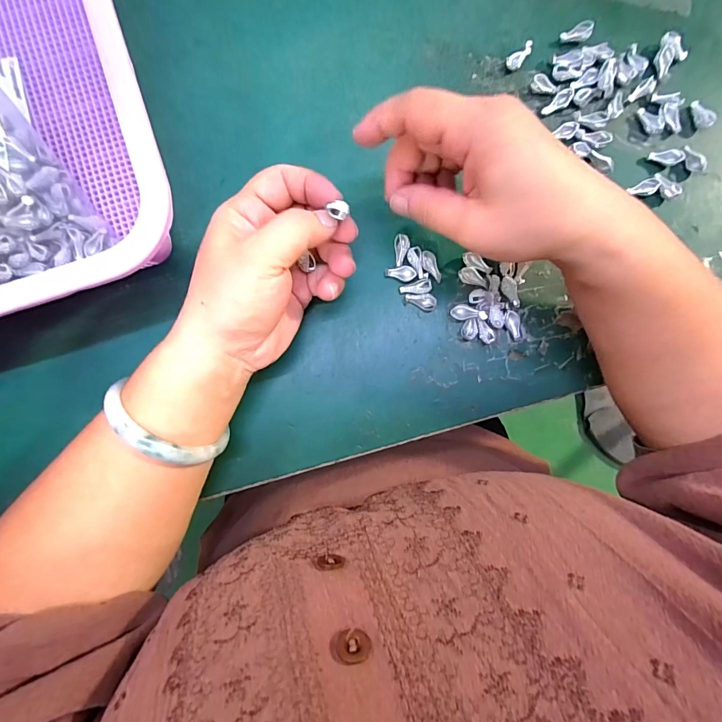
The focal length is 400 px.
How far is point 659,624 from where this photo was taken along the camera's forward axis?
0.143 meters

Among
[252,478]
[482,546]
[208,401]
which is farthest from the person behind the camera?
[252,478]

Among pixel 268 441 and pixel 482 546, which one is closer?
pixel 482 546

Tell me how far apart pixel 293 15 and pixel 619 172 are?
253 mm

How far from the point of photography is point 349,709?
137 millimetres

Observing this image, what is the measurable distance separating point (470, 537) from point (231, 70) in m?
0.331

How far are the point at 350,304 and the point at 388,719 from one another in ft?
0.691

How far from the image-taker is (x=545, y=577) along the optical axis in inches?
6.45

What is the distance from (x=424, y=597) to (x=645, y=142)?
1.063 ft

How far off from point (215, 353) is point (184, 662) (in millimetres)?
130

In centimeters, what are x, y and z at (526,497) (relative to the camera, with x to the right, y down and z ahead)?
(8.6, 7.1, 20.5)

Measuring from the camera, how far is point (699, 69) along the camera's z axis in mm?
280

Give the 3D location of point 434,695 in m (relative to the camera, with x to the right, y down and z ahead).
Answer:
(0.026, 0.118, 0.139)

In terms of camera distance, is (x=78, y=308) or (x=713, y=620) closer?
(x=713, y=620)

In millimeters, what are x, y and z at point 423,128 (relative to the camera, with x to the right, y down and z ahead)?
(29, -109, 185)

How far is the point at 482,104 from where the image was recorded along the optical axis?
0.171m

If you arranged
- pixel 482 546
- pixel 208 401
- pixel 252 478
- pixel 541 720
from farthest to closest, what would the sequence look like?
pixel 252 478 → pixel 208 401 → pixel 482 546 → pixel 541 720

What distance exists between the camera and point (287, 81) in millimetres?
275

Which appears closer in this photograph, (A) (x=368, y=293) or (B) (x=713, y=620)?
(B) (x=713, y=620)

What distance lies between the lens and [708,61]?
0.920ft

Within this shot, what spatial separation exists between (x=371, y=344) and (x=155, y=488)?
152mm

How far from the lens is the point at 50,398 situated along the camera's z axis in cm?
25.9

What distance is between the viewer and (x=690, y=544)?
0.171 meters
